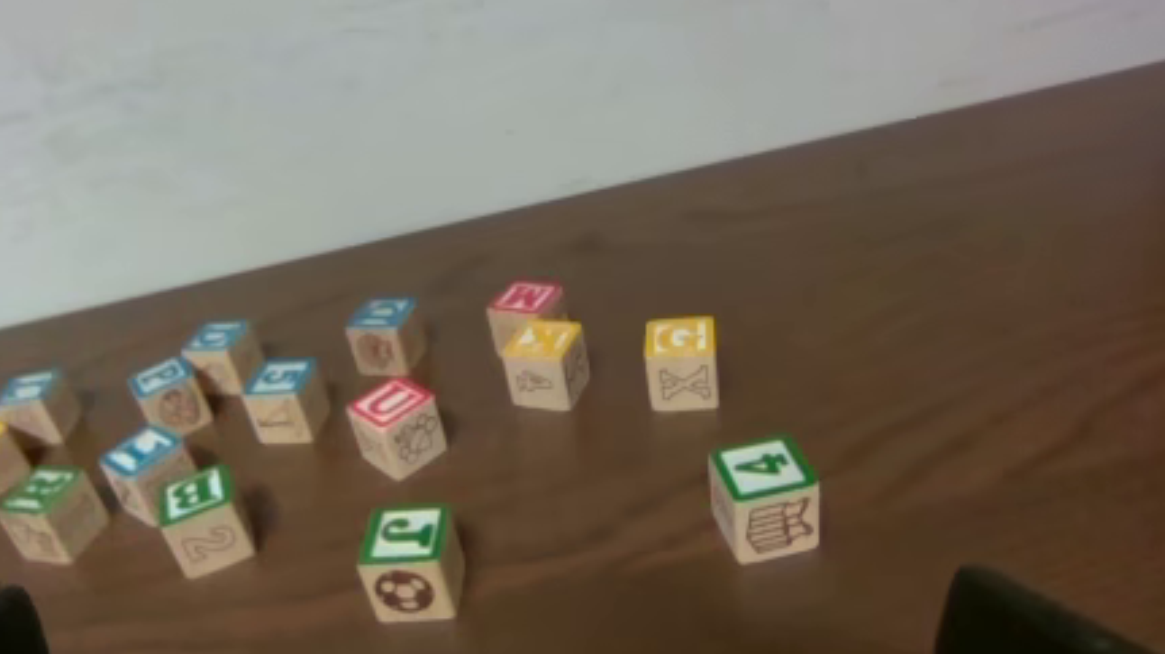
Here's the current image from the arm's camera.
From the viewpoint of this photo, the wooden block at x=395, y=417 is 15.1 inches away.
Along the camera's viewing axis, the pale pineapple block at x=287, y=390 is 16.6 inches out.
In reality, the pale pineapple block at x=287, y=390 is 1.6 inches wide.
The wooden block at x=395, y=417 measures 1.6 inches across.
